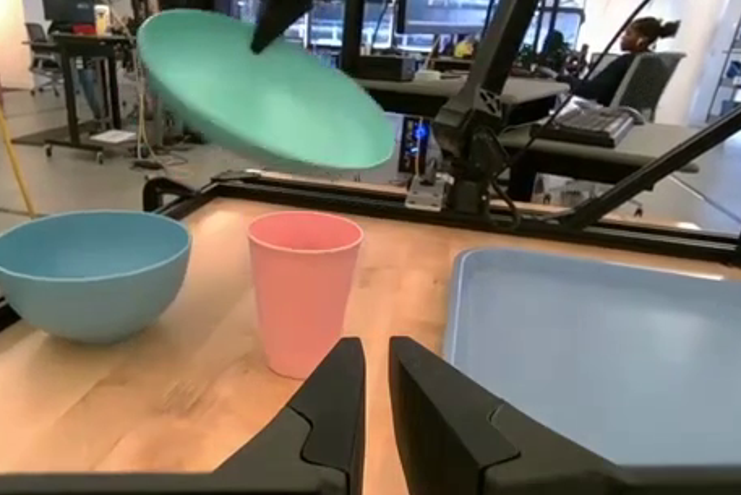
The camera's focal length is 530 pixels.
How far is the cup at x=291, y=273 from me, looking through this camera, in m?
~0.341 m.

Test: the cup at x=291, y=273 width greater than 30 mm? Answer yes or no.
Yes.

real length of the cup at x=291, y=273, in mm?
~119 mm.

